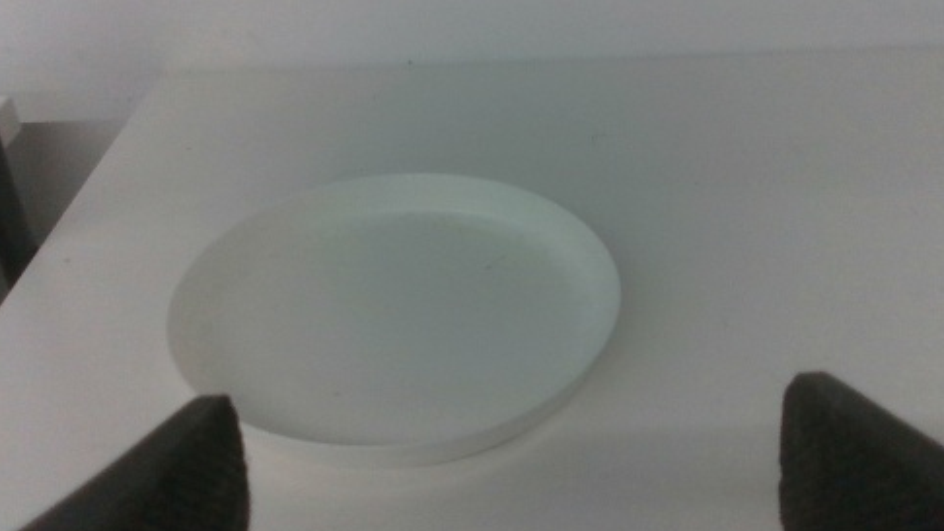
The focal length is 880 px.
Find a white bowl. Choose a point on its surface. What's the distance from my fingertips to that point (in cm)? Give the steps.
Where the fingertips would meet: pixel (529, 437), depth ≈ 11.9 cm
White bowl: pixel (398, 310), depth ≈ 37.9 cm
Ahead = object depth - fingertip depth = 37.9 - 11.9 = 26.0 cm
Right of the fingertips ≈ -4.8 cm
Down from the fingertips ≈ 0.8 cm
Distance = √(ahead² + right² + down²) = √(26.0² + (-4.8)² + 0.8²) = 26.5 cm
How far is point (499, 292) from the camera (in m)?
0.39
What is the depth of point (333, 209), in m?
0.43
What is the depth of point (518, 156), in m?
0.50
